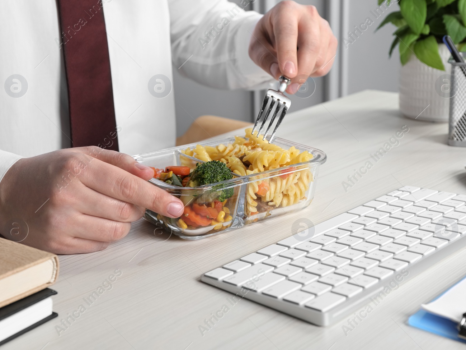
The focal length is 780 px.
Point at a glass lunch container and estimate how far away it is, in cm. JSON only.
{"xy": [243, 187], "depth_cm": 74.5}
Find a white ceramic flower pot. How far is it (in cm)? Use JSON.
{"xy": [425, 89], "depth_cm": 115.5}
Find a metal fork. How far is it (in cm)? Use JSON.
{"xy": [273, 102], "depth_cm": 86.9}
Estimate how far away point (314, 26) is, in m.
0.957
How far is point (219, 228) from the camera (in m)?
0.753
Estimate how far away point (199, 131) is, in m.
1.341
